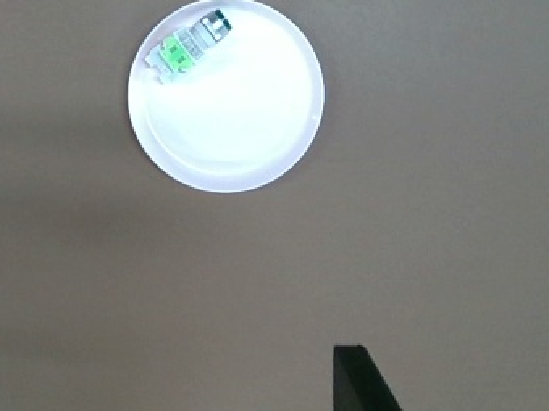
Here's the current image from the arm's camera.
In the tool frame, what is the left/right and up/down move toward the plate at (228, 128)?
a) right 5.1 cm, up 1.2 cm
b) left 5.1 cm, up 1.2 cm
a
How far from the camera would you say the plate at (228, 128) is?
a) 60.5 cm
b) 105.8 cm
a
